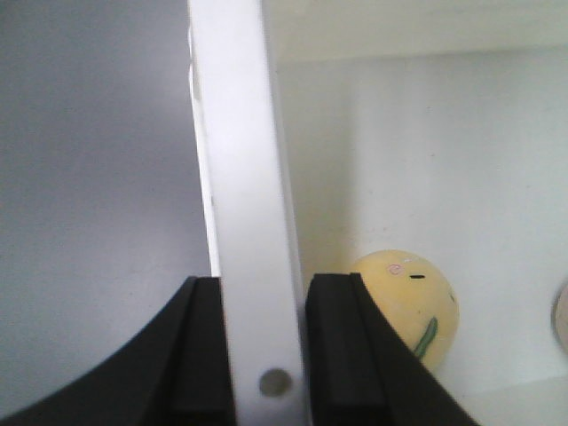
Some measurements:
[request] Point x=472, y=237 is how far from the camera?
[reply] roughly 12.8 in
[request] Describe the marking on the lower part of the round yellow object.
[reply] A dark green elongated mark
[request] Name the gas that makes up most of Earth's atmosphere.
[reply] Nitrogen makes up most of Earth's atmosphere.
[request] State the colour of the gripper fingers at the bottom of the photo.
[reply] The gripper fingers are black.
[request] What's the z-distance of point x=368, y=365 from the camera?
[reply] roughly 2.9 in
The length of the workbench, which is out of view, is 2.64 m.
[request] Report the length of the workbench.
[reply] The workbench is 2.64 m long.
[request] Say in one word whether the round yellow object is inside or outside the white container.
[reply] Inside
